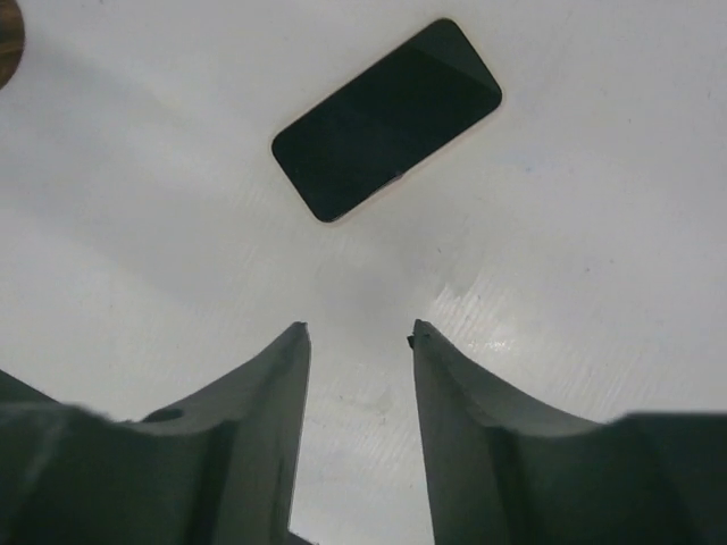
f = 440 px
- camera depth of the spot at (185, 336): 31.2 cm
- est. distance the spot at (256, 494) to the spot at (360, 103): 27.3 cm
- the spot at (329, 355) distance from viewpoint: 30.6 cm
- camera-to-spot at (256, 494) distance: 7.5 cm
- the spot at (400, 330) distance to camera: 30.3 cm
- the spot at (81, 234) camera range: 31.5 cm
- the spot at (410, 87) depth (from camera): 29.6 cm
